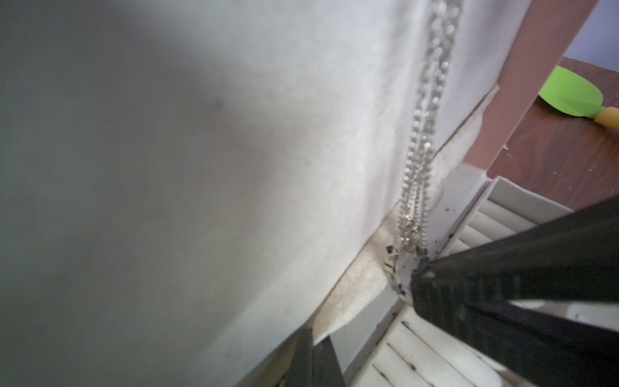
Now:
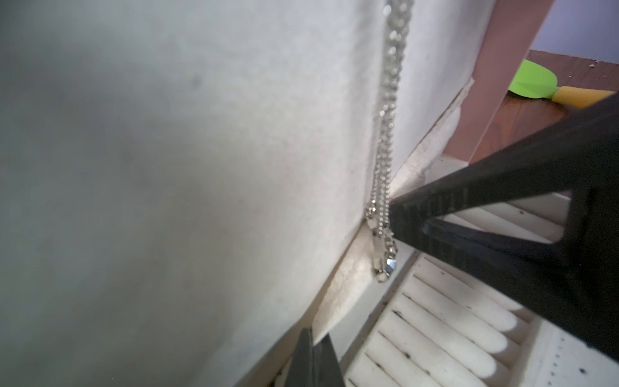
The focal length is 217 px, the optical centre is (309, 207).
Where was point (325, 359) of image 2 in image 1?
on the gripper
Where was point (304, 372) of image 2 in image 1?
on the gripper
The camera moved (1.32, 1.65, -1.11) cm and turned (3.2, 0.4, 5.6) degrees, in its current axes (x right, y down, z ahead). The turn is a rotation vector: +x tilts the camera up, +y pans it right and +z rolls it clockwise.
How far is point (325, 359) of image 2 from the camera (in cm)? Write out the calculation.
Match in image 1: it moves with the camera, so can't triangulate
Depth by eye ≈ 7.3 cm
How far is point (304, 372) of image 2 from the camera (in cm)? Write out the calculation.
Match in image 1: it moves with the camera, so can't triangulate
Depth by eye ≈ 6.8 cm
